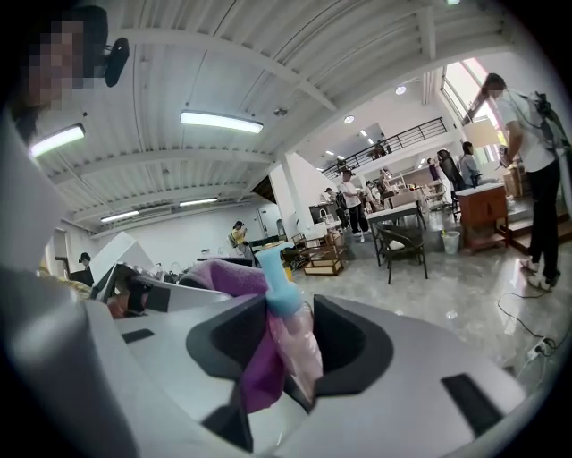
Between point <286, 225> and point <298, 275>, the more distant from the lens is point <286, 225>.
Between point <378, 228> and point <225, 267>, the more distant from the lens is point <378, 228>.
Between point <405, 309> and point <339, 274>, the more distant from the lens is point <339, 274>.
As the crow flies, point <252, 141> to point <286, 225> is two hundred thirty-five centimetres.
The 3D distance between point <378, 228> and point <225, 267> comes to one hundred sixty-nine centimetres.
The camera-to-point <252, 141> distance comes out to two hundred fifty-eight centimetres.
